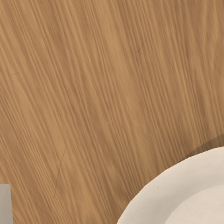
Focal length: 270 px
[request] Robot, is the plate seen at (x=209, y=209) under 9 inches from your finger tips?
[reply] yes
